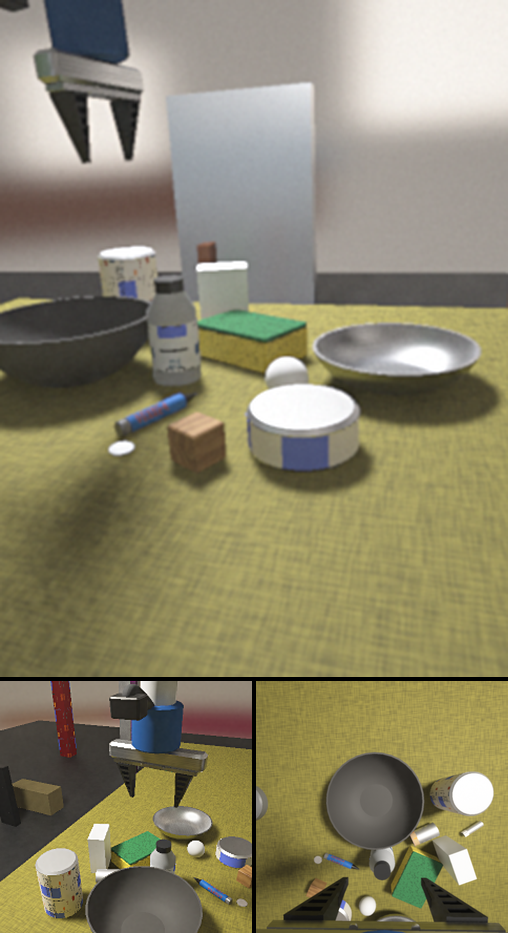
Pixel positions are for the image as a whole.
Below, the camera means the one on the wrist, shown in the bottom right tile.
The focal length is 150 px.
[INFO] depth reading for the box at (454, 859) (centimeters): 28.0
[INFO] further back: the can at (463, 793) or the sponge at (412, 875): sponge
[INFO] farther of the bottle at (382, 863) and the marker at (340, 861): marker
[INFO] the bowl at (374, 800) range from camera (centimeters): 35.7
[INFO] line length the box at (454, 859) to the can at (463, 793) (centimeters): 12.2
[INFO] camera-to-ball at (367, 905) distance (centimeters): 34.6
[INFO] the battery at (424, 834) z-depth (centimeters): 33.6
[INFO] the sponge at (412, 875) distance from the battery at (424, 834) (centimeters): 9.5
